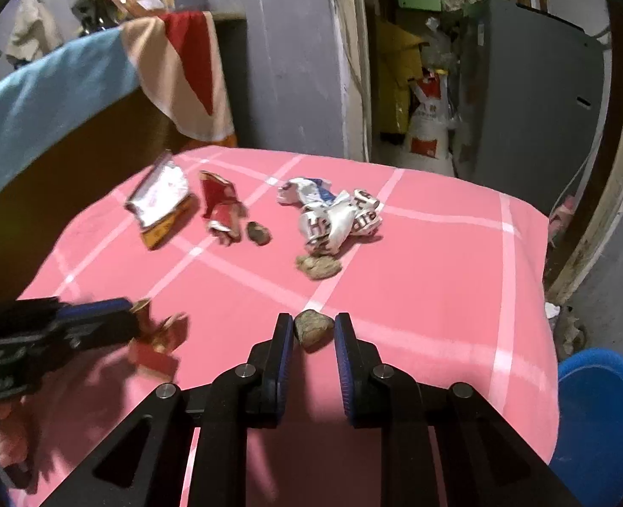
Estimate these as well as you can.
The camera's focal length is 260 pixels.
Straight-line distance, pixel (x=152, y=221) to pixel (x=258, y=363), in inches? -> About 6.6 inches.
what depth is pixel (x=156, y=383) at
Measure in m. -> Somewhere near 0.112 metres.
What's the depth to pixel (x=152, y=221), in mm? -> Estimated at 189 millimetres.
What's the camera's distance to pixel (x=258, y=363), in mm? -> About 84 millimetres from the camera.
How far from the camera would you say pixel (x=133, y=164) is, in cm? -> Pixel (x=133, y=164) sits about 32.2 centimetres away.
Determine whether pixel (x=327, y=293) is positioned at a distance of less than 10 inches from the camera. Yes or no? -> Yes
